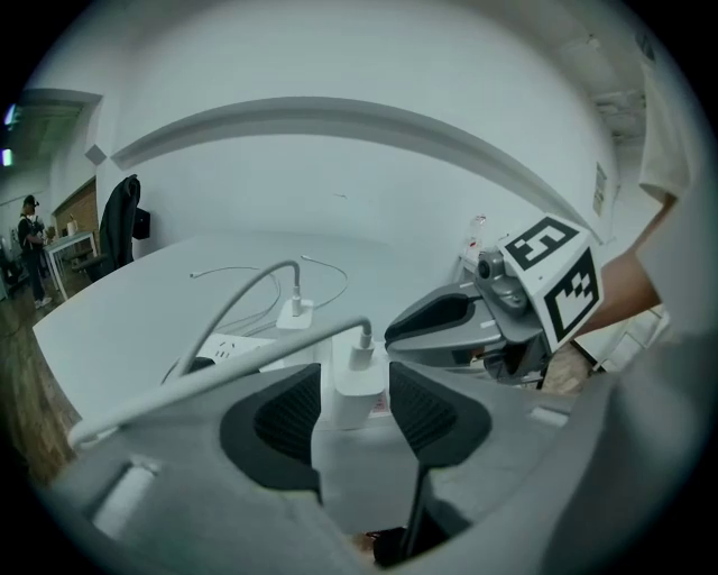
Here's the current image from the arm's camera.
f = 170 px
Query: How far away does the point at column 380, row 181 sit from the point where this was shot, in centimeters? Roughly is fine. Number only.
Result: 90
Query: The point at column 484, row 155 is how far from the camera, in centimeters? Roughly is fine. Number only.
Result: 81
Query: I need to know which of the point at column 430, row 230 and the point at column 393, row 256 is farther from the camera.
Result: point at column 430, row 230
Query: Which lies at the greater depth: the point at column 291, row 216 or the point at column 451, row 338?
Result: point at column 291, row 216
Query: Tell me the distance between the point at column 430, row 230 and the point at column 380, row 181. Give it in centimeters. Roughly is fine. Number only.
Result: 44
Query: Kindly provide the distance between the point at column 291, row 216 and the point at column 393, row 256. Give it in centimeters. Roughly is fine. Number only.
Result: 69
